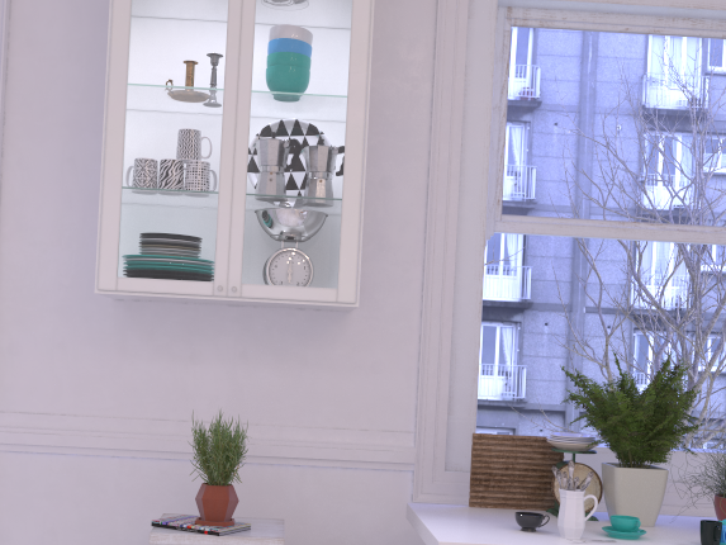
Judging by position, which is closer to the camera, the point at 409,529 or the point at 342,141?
the point at 342,141

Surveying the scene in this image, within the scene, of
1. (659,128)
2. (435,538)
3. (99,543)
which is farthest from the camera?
(659,128)

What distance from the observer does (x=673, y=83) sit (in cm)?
419

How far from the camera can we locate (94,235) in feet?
12.6

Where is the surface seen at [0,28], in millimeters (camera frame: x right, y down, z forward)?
(-1240, -833, 3850)

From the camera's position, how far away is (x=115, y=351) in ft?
12.6

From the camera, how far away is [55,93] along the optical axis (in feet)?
12.7

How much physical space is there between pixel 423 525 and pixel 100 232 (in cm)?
133

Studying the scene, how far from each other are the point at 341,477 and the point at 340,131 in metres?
1.19

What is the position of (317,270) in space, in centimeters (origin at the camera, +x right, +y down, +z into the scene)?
(-14, 0, 350)

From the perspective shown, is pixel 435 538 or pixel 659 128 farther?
pixel 659 128

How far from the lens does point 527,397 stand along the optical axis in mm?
7288

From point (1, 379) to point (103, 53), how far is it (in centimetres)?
117

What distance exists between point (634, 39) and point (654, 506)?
1.76 meters

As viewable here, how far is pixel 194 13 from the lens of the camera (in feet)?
11.6

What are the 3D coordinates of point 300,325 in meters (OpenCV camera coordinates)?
(-0.22, 0.18, 3.88)

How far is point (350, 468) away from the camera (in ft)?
12.7

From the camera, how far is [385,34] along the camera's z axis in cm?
397

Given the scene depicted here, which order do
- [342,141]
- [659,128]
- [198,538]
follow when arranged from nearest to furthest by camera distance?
[198,538], [342,141], [659,128]

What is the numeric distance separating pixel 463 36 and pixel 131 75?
1192 millimetres

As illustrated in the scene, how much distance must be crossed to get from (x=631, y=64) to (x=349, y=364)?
1508 mm

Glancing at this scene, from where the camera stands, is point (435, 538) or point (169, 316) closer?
point (435, 538)

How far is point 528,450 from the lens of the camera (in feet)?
11.8
